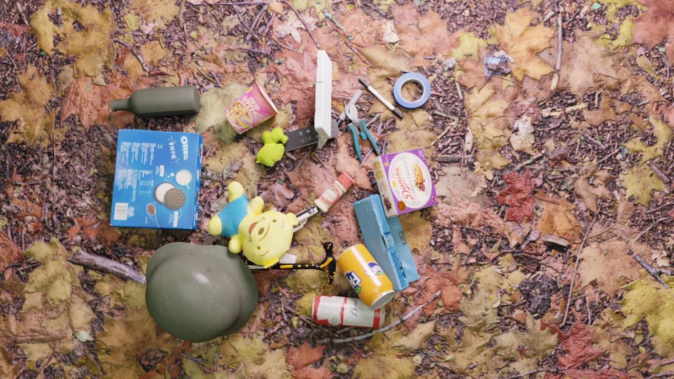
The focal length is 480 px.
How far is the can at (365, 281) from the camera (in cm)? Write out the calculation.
Opposite edges: (346, 249), (386, 304)
Physical span parallel to the image plane ≈ 15.7 cm
Span in the image = √((386 − 346)² + (304 − 249)²) = 68 px
Depth = focal length × physical span / span in the image = 480 × 15.7 / 68 = 110.8 cm
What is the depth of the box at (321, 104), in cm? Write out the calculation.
Opposite edges: (323, 50), (322, 147)
Physical span parallel to the image plane ≈ 22.8 cm
Span in the image = √((323 − 322)² + (147 − 50)²) = 97 px
Depth = focal length × physical span / span in the image = 480 × 22.8 / 97 = 112.8 cm
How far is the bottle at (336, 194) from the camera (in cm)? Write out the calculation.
Opposite edges: (350, 176), (318, 208)
Physical span parallel to the image plane ≈ 11.2 cm
Span in the image = √((350 − 318)² + (208 − 176)²) = 45 px
Depth = focal length × physical span / span in the image = 480 × 11.2 / 45 = 119.5 cm
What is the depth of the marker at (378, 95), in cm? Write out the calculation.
Opposite edges: (358, 79), (402, 117)
Physical span parallel to the image plane ≈ 14.8 cm
Span in the image = √((402 − 358)² + (117 − 79)²) = 58 px
Depth = focal length × physical span / span in the image = 480 × 14.8 / 58 = 122.5 cm
